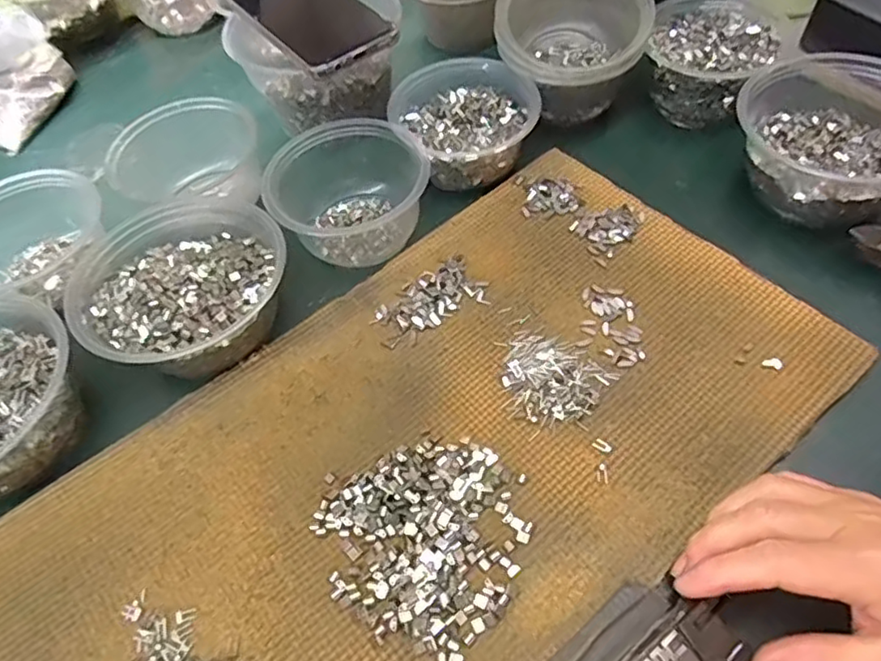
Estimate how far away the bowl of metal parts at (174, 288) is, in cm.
42.2
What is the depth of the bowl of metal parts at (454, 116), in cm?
49.5
